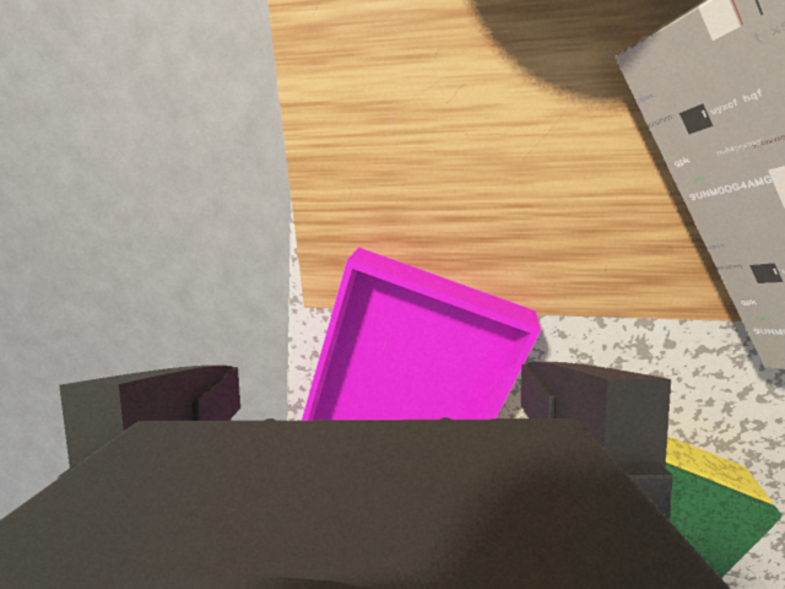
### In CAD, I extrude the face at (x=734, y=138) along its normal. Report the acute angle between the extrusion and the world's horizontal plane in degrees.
41

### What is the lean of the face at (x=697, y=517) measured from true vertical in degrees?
90

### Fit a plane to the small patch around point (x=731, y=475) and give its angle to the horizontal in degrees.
90

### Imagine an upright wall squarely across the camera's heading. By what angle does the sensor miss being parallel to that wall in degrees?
67

